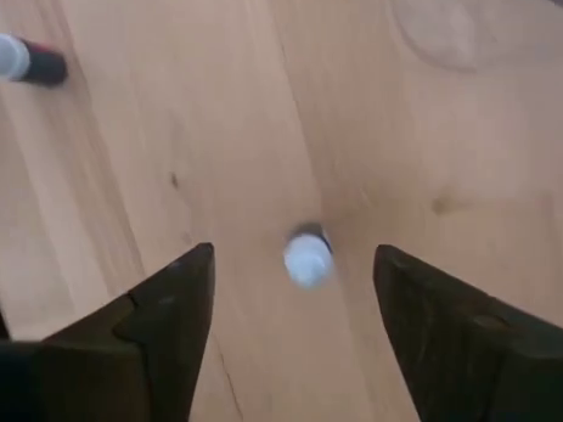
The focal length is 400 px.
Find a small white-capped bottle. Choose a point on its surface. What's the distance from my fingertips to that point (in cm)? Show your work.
Where the fingertips would meet: at (302, 271), depth ≈ 10.9 cm
Small white-capped bottle: at (307, 252), depth ≈ 14.3 cm
Forward = object depth − fingertip depth = 14.3 − 10.9 = 3.4 cm
Right of the fingertips ≈ 0.5 cm
Down from the fingertips ≈ -0.1 cm
Total distance = √(forward² + right² + down²) = √(3.4² + 0.5² + (-0.1)²) = 3.4 cm
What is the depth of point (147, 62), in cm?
18.1
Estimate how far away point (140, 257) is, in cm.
19.7
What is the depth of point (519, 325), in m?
0.06
